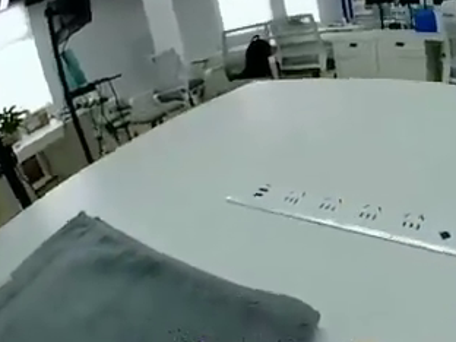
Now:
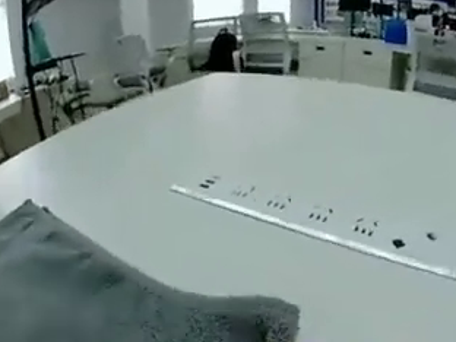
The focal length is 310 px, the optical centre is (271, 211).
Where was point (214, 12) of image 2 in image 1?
[243, 20]
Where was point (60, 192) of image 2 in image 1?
[113, 206]
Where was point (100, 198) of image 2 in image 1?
[156, 213]
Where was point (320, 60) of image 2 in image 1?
[355, 57]
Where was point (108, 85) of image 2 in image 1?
[149, 102]
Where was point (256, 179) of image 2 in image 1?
[305, 183]
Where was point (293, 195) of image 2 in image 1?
[343, 196]
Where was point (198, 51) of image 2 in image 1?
[233, 60]
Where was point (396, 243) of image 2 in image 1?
[443, 235]
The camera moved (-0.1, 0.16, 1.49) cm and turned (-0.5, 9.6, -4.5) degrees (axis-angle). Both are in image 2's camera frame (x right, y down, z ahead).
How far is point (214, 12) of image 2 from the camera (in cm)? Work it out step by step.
In image 1: (243, 20)
Lens distortion: too large to triangulate
Depth by eye ≈ 451.9 cm
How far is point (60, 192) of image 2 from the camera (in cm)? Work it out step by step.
In image 1: (113, 206)
Lens distortion: too large to triangulate
Depth by eye ≈ 32.9 cm
